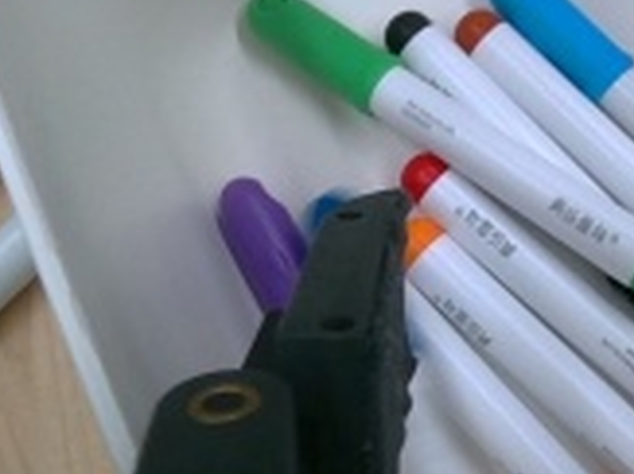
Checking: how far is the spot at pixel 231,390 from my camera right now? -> Roughly 3 in from the viewpoint.
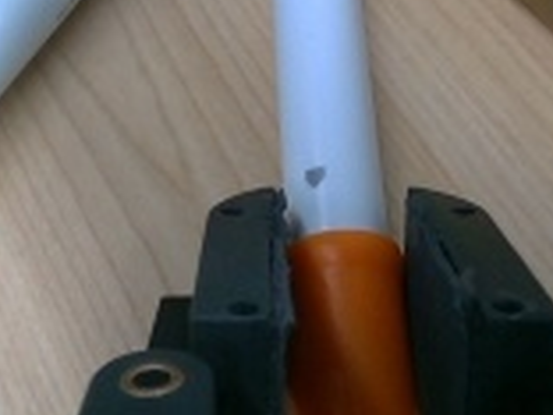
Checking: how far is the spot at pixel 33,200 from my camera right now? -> Roughly 5 in from the viewpoint.
